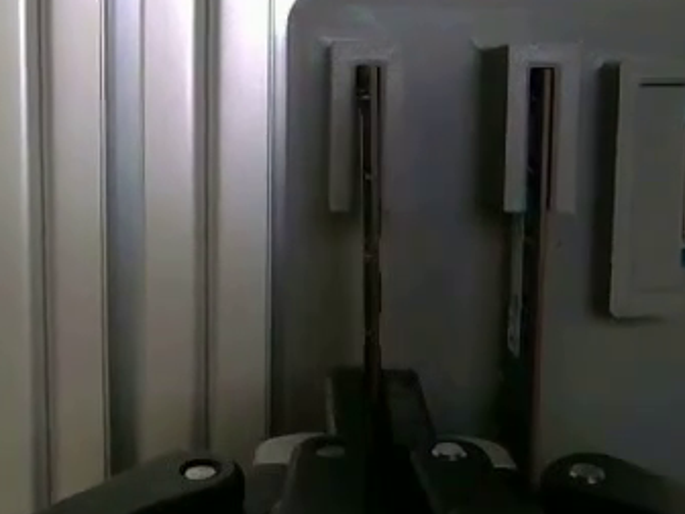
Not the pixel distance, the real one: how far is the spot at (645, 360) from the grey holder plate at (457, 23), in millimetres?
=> 92 millimeters.
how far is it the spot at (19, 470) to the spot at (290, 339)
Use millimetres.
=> 76 millimeters.
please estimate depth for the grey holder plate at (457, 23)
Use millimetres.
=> 179 millimeters.
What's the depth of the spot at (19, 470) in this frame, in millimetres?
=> 201 millimeters.
